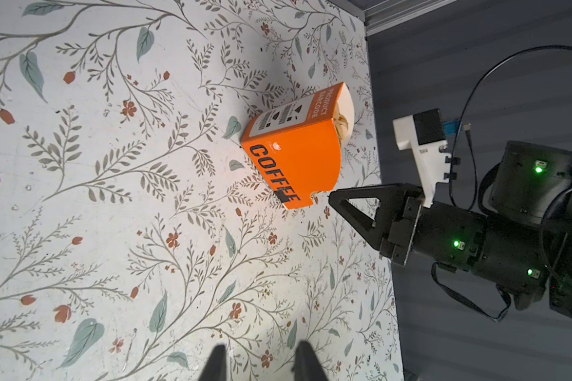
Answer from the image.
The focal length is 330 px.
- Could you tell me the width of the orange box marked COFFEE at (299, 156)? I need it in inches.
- ~4.3 inches
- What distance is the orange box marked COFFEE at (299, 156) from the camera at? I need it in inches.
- ~13.5 inches
